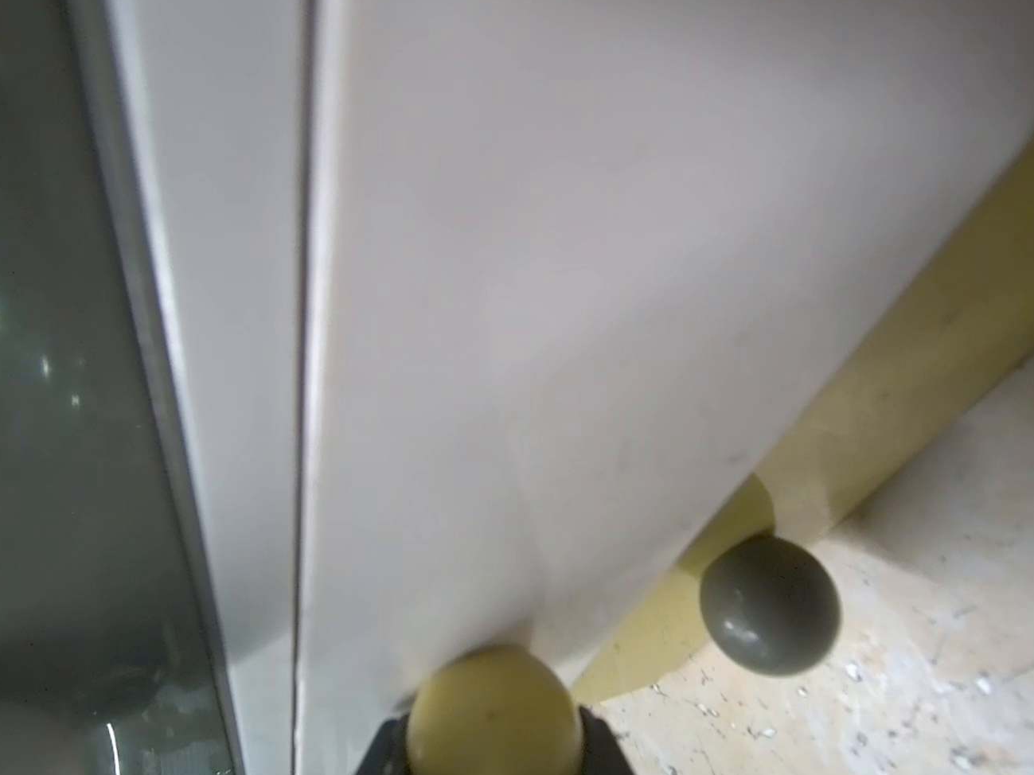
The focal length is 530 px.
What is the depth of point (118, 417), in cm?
4.8
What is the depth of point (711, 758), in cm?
18.8
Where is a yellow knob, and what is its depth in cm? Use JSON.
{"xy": [493, 754], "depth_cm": 7.6}
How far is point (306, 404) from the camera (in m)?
0.049
